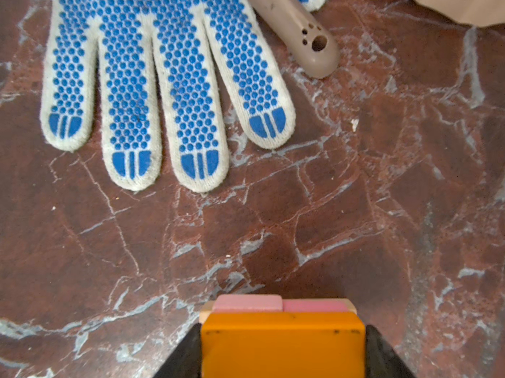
Input: What move in the gripper's own frame would carry the fingertips to the dotted glove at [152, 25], in inches? Positive means right and down and forward.
Output: -2.5, -4.1, +3.6
Input: left/right distance from the fingertips to the pink block at [230, 303]
Report lengths in inches. Use signs: + is right.
Output: -0.8
Input: depth from camera for the orange block at [280, 360]
Report lengths in inches.
Output: 3.4
